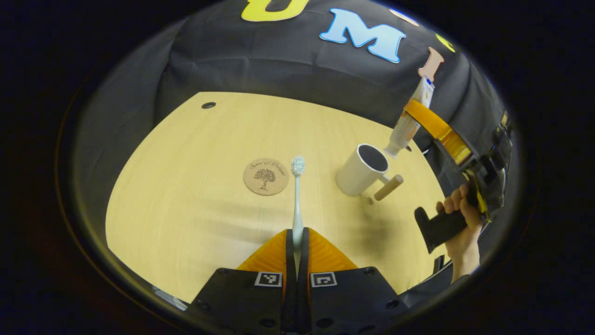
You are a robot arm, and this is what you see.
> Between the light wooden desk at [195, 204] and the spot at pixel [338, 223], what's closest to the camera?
The light wooden desk at [195, 204].
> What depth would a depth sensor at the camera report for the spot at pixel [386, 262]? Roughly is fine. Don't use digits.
Twenty-four centimetres.
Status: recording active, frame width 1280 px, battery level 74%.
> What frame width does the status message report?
1280 px
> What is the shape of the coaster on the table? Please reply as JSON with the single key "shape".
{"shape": "round"}
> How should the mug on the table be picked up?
Grasp the mug by its handle and keep it upright in case it contains liquid.
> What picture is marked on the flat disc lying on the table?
A tree
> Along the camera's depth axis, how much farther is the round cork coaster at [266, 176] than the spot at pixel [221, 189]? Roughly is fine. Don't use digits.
Five centimetres.
